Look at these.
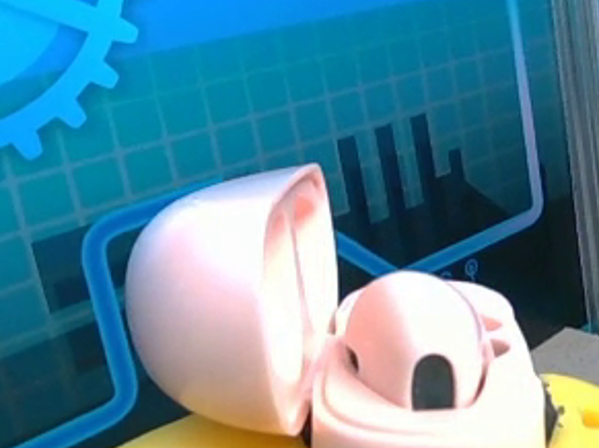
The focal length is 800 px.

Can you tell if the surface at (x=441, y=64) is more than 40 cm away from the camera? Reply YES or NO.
YES
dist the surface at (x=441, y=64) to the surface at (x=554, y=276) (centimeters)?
About 29.3 cm
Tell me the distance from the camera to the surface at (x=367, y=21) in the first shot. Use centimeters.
About 70.9 cm
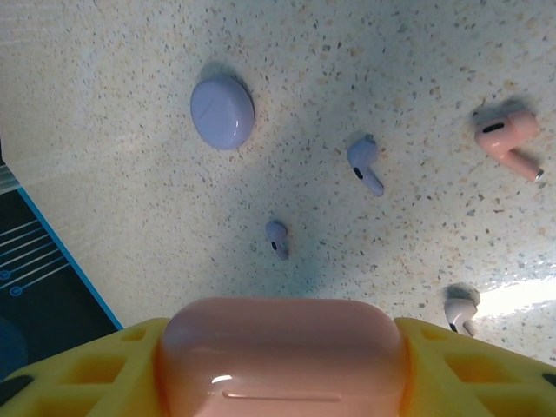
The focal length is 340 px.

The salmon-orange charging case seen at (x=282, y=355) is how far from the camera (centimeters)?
About 6.9 cm
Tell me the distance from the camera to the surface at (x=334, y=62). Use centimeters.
About 18.1 cm
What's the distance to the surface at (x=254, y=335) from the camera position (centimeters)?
About 7.1 cm
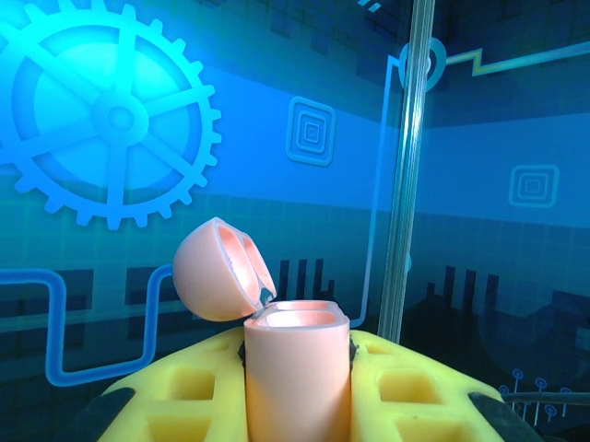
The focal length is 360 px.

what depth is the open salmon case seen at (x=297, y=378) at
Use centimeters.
About 6.3 cm
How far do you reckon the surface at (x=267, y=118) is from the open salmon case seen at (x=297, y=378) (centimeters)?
About 58.3 cm
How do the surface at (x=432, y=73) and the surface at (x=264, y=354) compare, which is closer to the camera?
The surface at (x=264, y=354)
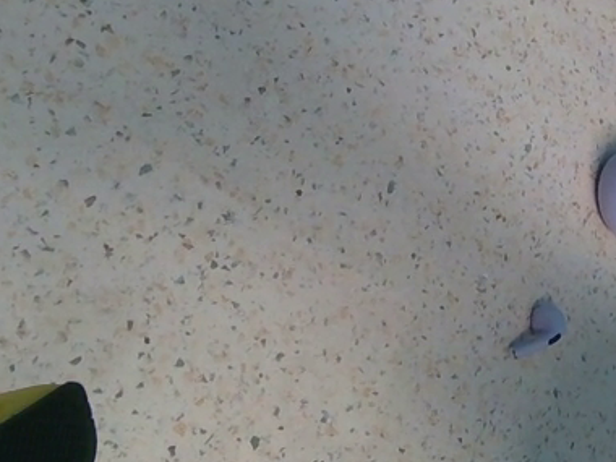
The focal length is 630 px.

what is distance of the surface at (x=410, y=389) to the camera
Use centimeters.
About 25.2 cm
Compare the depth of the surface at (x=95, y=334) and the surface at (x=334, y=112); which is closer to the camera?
The surface at (x=95, y=334)
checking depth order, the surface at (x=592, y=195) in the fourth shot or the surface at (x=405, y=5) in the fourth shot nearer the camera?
The surface at (x=405, y=5) in the fourth shot
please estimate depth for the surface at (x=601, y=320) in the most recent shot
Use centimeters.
About 31.5 cm
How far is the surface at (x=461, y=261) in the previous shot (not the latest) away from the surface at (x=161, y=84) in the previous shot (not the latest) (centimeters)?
About 64.1 cm
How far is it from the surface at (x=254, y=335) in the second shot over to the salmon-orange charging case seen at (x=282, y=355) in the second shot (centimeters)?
About 0.7 cm
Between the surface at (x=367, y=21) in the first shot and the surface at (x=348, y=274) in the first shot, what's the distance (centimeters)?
About 22.9 cm
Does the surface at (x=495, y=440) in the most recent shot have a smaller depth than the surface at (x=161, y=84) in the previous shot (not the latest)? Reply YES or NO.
YES
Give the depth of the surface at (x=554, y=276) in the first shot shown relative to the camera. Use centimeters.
About 89.1 cm
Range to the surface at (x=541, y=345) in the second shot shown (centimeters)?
About 17.6 cm
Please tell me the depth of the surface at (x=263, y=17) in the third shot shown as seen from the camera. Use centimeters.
About 58.3 cm
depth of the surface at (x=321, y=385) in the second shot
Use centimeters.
About 6.9 cm
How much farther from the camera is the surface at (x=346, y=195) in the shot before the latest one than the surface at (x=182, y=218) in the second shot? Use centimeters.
40.7 cm
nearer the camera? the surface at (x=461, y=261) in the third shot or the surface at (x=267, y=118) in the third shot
The surface at (x=267, y=118) in the third shot
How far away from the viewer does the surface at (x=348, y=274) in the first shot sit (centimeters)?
About 73.2 cm
